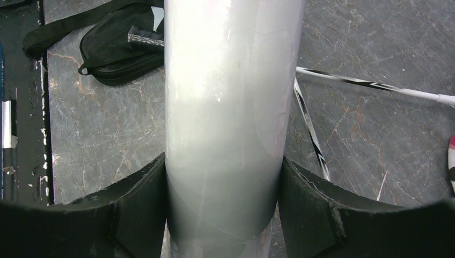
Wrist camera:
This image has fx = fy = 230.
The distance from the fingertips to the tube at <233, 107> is 64 millimetres.
